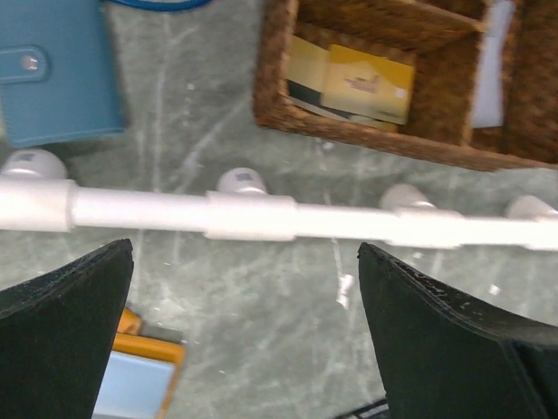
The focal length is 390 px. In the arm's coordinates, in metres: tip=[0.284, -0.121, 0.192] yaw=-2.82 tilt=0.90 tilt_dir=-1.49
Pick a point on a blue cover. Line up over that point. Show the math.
Blue cover: pixel (43, 22)
Spot straight below the gripper: (200, 224)
Gap right in the image ≈ -0.102 m
Gap up in the image ≈ 0.133 m
Image right, in the arm's axes = (cos(yaw), sin(yaw)) = (cos(-2.82), sin(-2.82)) = (-0.949, -0.316)
Image up, in the arm's axes = (-sin(yaw), cos(yaw)) = (0.316, -0.949)
Move = gap right · image right + gap up · image up = -0.102 · (-0.949, -0.316) + 0.133 · (0.316, -0.949) = (0.139, -0.094) m
Target = tip + move = (0.284, -0.121) + (0.139, -0.094) = (0.423, -0.215) m
Length of the move = √(0.139² + (-0.094)²) = 0.168 m
Lined up to begin with (within 0.02 m)? 0.168 ≥ 0.02, so no
